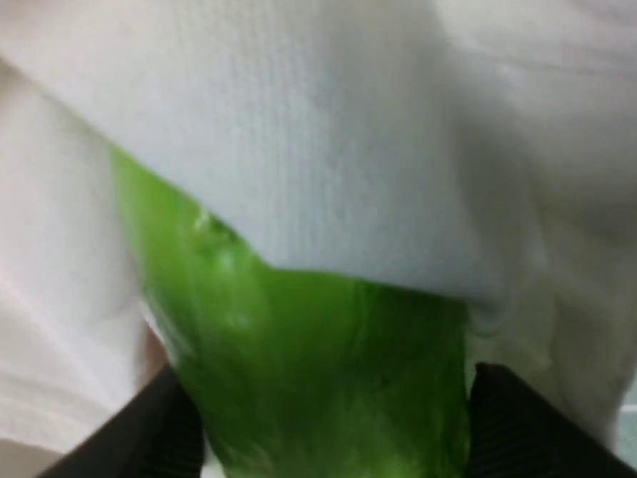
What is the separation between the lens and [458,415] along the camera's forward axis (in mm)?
104

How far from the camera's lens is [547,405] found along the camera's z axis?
9.7cm

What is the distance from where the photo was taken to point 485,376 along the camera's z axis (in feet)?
0.353

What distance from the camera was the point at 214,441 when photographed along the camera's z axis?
10.1cm

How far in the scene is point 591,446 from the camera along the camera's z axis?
8.6cm

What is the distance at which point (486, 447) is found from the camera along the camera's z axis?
103 mm

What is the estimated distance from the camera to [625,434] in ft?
0.881

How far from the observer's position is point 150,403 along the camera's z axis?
3.81 inches
